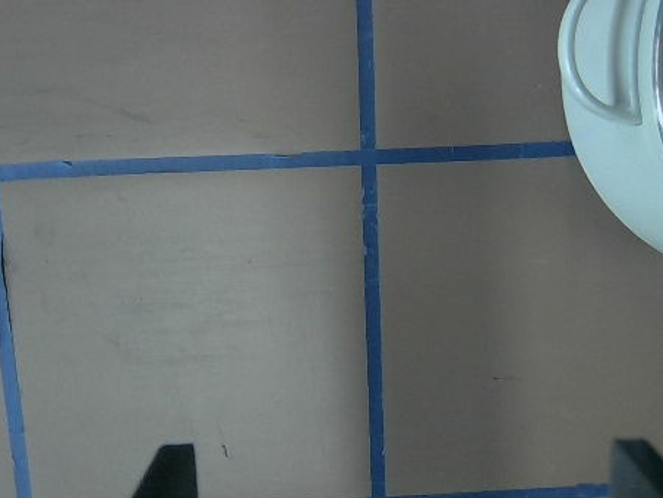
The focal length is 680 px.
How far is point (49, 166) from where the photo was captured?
0.428 metres

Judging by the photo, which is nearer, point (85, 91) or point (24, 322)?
point (85, 91)

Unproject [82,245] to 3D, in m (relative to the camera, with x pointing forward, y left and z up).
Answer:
(0.438, 0.159, 0.003)

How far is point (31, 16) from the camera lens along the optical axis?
0.409 meters

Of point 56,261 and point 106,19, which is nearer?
point 106,19

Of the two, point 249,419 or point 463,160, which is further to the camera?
point 249,419

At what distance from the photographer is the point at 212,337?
0.451 meters

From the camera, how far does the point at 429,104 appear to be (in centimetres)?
42.1

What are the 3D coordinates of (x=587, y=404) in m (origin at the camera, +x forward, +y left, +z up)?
(0.462, -0.174, -0.106)

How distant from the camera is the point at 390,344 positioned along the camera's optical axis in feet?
1.485

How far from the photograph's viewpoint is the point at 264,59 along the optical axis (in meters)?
0.415

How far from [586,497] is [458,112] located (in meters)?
0.281

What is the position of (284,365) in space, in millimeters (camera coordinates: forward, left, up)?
(455, 31, -77)

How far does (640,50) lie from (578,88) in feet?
0.101

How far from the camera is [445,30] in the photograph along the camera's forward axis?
0.411 m

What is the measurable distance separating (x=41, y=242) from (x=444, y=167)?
262 millimetres

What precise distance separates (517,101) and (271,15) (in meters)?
0.163

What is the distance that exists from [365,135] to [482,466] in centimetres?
24.0

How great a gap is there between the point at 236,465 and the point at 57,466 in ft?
0.394

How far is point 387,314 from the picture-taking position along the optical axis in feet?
1.471

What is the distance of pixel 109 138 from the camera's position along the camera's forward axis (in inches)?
16.71
